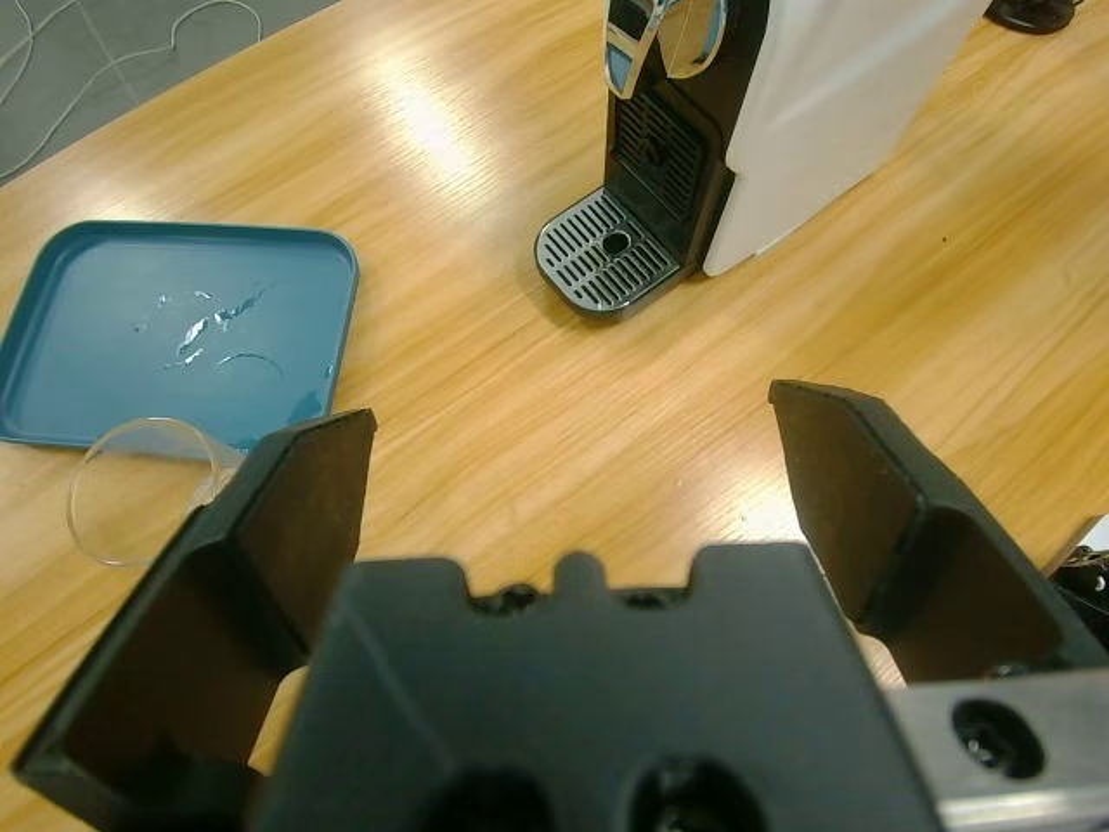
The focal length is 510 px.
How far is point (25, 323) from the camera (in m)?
0.351
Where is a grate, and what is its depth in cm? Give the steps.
Pixel: (595, 250)
Opposite edges: (558, 216), (639, 297)
Size in the image = √((639 - 558)² + (297 - 216)²) = 115 px
Real size ≈ 8.1 cm
Distance from the camera = focal length · real size / size in the image = 510 · 8.1 / 115 = 35.9 cm
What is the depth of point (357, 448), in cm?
11.2
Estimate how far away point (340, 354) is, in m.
0.343
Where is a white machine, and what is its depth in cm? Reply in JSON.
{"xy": [752, 108], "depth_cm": 22.3}
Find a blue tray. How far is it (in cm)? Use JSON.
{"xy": [210, 328], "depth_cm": 35.3}
